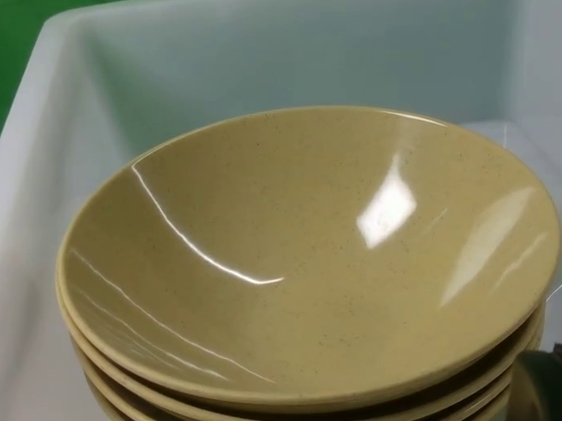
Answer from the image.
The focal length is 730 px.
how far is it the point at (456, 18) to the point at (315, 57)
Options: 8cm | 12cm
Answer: 12cm
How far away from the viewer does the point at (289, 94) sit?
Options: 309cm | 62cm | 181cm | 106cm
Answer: 62cm
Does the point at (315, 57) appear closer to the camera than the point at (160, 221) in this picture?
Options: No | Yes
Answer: No
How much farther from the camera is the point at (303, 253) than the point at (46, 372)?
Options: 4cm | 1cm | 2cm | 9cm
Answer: 9cm
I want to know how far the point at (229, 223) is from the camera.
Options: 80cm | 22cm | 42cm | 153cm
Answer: 42cm
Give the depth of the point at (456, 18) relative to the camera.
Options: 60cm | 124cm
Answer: 60cm
